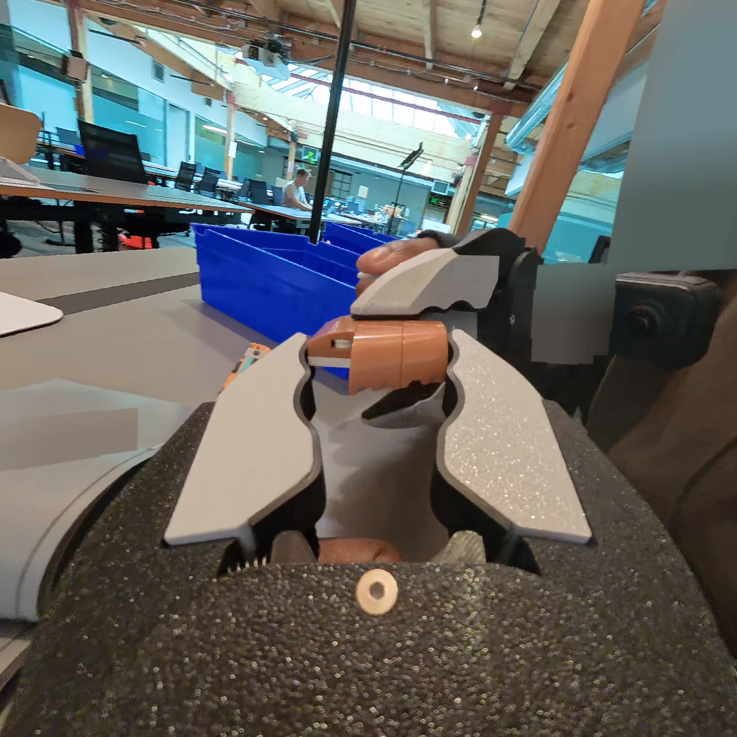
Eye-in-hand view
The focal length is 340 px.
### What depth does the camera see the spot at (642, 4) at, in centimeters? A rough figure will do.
I'd estimate 125 centimeters.

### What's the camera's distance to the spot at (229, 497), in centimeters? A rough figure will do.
7 centimeters or so.

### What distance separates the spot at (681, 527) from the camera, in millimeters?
I'd say 235 millimeters.

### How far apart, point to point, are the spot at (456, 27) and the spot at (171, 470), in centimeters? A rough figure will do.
roughly 624 centimeters

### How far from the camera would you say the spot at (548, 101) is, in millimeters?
Looks like 3667 millimeters.

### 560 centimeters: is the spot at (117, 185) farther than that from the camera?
no

